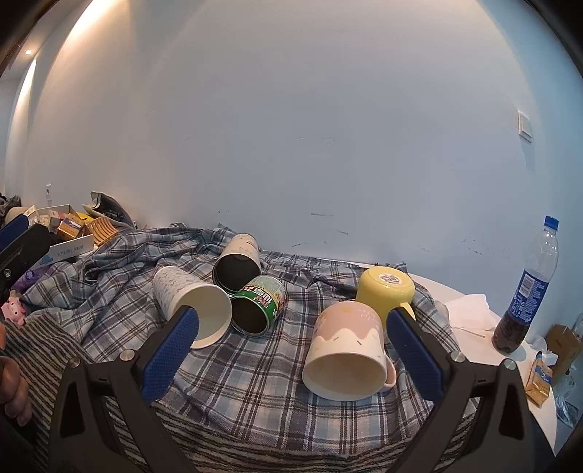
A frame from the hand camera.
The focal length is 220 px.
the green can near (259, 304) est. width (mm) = 62
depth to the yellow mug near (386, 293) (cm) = 26
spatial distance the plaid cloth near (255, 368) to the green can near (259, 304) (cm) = 8
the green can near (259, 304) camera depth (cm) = 26
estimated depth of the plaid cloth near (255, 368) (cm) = 23
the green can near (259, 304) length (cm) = 9
